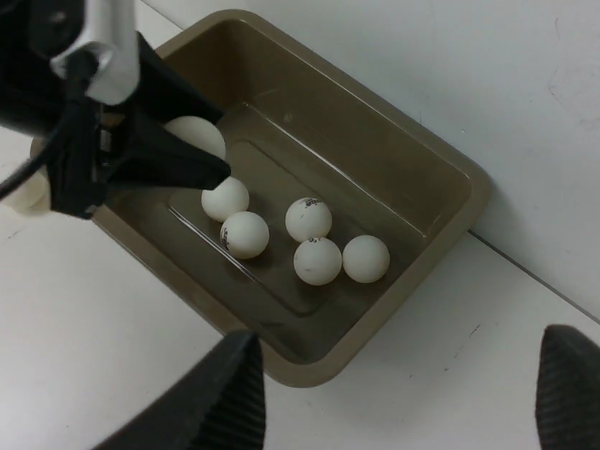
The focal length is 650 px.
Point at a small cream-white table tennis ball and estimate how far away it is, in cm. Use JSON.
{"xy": [318, 255], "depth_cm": 52.4}
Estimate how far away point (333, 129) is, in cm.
59.4
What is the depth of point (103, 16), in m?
0.275
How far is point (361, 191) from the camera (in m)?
0.611
